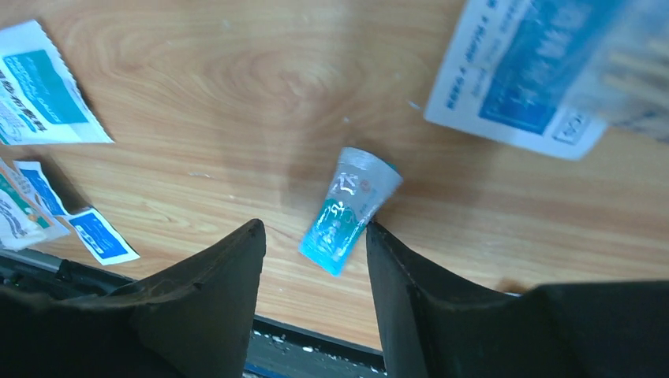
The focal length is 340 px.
the spot at (289, 16)/the spot at (356, 171) closer to camera:
the spot at (289, 16)
camera range to the spot at (482, 146):
111 millimetres
lens-to-spot at (132, 240) distance:
234 millimetres
nearer to lens (the spot at (546, 114) / the spot at (269, 266)):
the spot at (546, 114)
camera range to the spot at (432, 289):
72 millimetres
line length the spot at (269, 266) to the spot at (482, 146):
134 millimetres
direct distance the spot at (132, 240)–the spot at (289, 16):
200 millimetres
